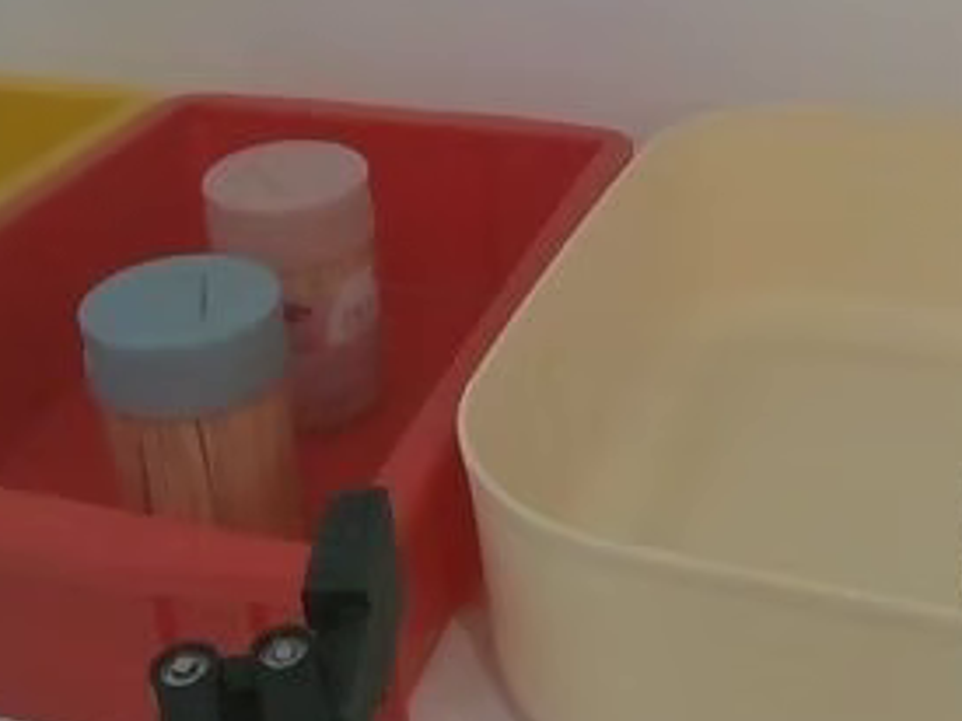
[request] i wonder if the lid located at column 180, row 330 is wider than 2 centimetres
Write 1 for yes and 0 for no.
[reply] 1
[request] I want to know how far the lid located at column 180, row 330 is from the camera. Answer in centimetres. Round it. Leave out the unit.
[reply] 33
